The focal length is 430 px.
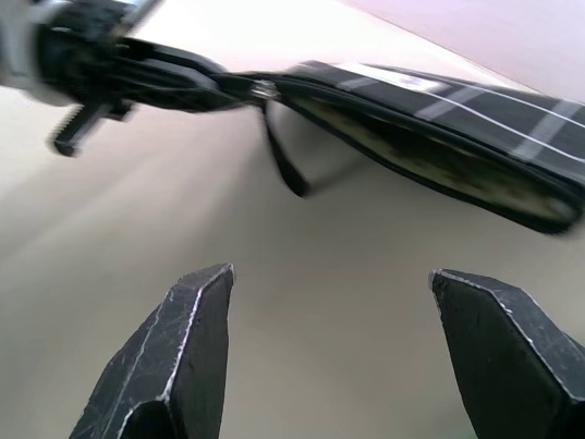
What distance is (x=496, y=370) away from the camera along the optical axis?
0.07 metres

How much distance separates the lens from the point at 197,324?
7.0 cm

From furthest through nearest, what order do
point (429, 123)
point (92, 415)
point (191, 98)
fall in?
point (191, 98) > point (429, 123) > point (92, 415)

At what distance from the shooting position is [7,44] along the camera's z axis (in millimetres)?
221

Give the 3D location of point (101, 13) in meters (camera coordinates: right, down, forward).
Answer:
(-0.097, -0.105, 0.222)

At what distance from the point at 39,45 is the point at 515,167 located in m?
0.23

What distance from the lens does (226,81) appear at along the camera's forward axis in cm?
22.5

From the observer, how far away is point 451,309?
0.09 m

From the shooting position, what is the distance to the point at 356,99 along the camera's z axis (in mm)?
184

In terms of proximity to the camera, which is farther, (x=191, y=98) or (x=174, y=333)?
(x=191, y=98)

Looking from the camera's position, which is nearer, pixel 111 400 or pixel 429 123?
pixel 111 400

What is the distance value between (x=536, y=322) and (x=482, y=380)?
0.02 m

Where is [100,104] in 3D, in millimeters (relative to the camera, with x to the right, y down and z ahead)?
(-102, -61, 230)

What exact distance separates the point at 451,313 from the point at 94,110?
208mm

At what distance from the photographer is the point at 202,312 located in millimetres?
73

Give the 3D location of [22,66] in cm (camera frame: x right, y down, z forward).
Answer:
(-13.9, -7.8, 22.3)

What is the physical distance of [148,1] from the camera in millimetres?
238

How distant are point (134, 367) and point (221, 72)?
0.634 ft

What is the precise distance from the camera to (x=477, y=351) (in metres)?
0.08

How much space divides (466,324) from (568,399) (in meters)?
0.03

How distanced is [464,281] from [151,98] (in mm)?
198

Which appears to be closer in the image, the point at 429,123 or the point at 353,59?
the point at 429,123

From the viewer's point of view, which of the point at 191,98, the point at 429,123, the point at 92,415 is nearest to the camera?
the point at 92,415
